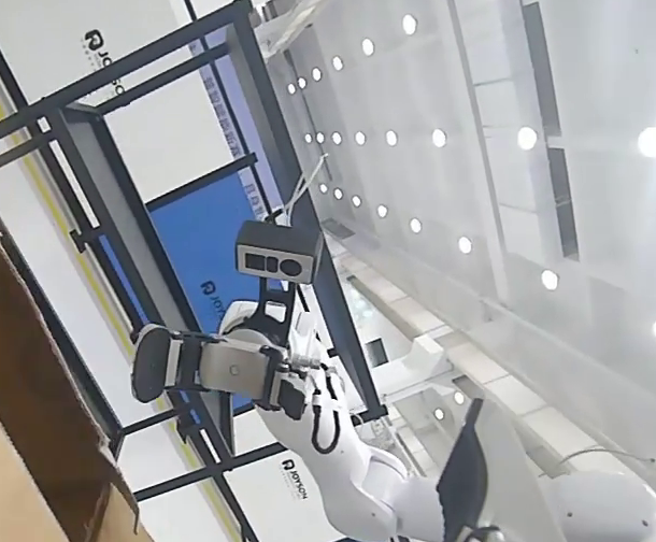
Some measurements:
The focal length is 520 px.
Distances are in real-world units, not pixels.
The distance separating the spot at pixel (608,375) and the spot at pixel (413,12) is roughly 4.21 m.
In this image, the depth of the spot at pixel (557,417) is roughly 5.82 m.
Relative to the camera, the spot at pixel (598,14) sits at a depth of 4.88 m.
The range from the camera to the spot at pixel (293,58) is 6.79 m.
